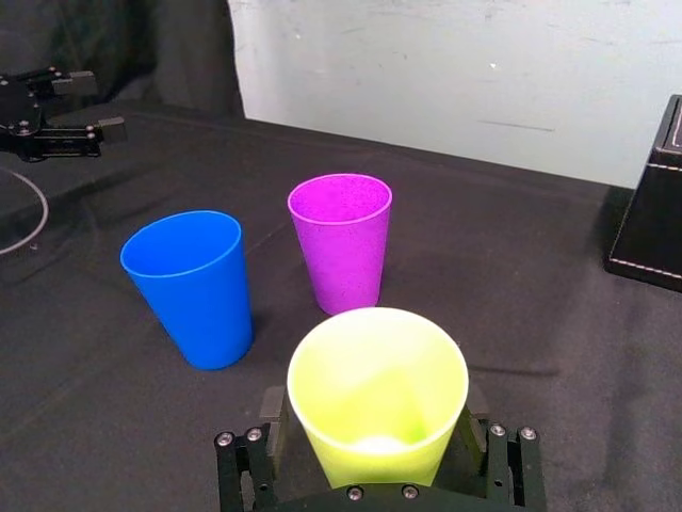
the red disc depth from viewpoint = Not in this picture
viewer distance to the blue cup = 0.210 m
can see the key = No
